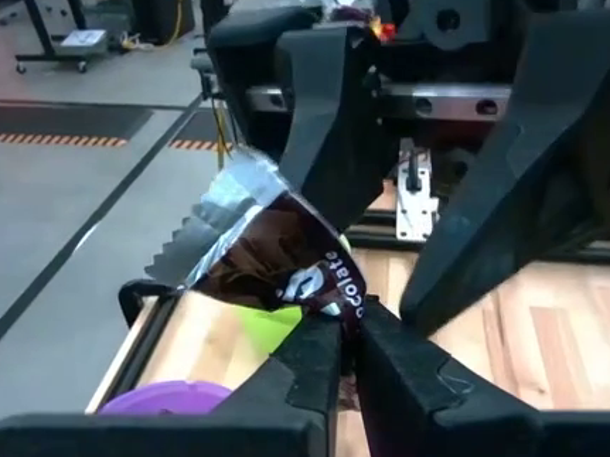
(1) Which would the camera see as farther away: the spot at (104, 210) or the dark brown candy seen at (272, 255)?
Solution: Seen from the camera, of the spot at (104, 210) and the dark brown candy seen at (272, 255) the further one is the spot at (104, 210).
(2) So how far away from us is the spot at (453, 398) in this picture (centimetres)?
Solution: The depth of the spot at (453, 398) is 6.1 cm.
(3) From this vantage point, how far off is the spot at (470, 13) (centimetres)?
Solution: In camera coordinates, the spot at (470, 13) has a depth of 13.2 cm.
(4) What depth would a depth sensor at the camera report for the spot at (406, 203) (centimetres)?
Solution: The distance between the lens and the spot at (406, 203) is 71.3 cm.
(5) What is the depth value of the spot at (524, 255) (centimetres)?
Solution: Relative to the camera, the spot at (524, 255) sits at a depth of 11.1 cm.
(6) Depth of the spot at (416, 241) from the viewer (centimetres)?
Solution: From the viewpoint of this photo, the spot at (416, 241) is 64.5 cm away.
